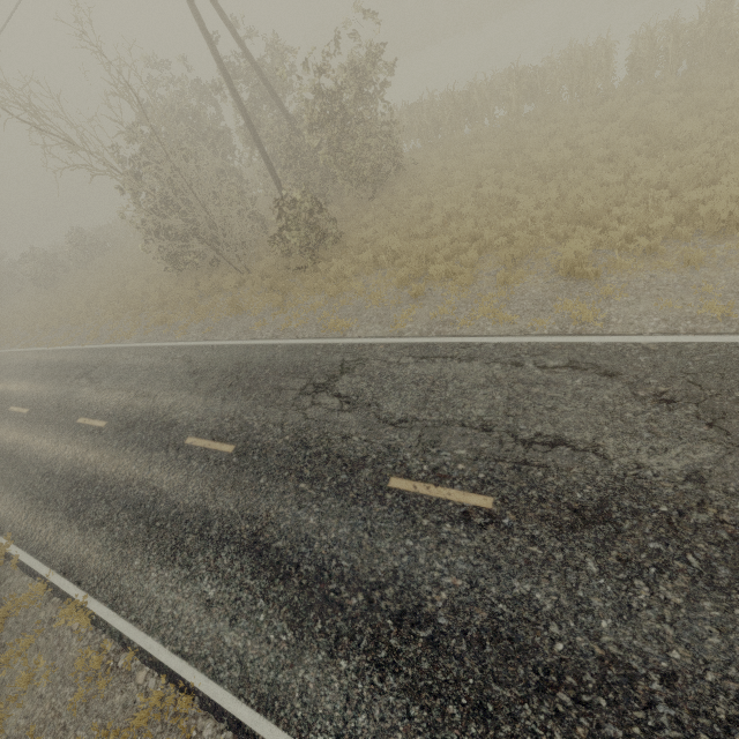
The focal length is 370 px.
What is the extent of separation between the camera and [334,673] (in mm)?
5012

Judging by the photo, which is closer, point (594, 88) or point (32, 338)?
point (594, 88)

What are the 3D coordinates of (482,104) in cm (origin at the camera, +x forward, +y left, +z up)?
(1702, -518, 1220)

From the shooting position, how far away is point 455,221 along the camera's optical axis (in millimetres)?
11711

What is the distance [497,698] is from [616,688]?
126 centimetres

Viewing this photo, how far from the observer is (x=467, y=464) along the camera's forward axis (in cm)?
621

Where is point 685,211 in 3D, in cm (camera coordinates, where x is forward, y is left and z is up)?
(845, -722, 361)

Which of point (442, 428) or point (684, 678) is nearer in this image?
point (684, 678)

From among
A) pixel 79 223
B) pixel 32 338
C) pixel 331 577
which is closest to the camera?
pixel 331 577

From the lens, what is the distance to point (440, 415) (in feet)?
23.3

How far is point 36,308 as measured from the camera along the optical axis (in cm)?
2609

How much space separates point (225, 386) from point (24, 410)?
34.0ft

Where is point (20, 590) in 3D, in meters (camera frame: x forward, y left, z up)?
(8.50, 8.04, -5.09)

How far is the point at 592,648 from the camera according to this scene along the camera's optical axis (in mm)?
4199

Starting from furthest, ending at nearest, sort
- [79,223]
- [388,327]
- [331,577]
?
[79,223], [388,327], [331,577]

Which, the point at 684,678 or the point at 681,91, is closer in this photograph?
the point at 684,678

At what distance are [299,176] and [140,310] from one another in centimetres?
982

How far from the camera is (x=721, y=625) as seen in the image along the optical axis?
3947mm

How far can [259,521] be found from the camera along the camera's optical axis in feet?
23.0

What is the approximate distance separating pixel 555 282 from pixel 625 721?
303 inches

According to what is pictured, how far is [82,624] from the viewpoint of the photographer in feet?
23.3

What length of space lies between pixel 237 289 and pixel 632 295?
1361cm
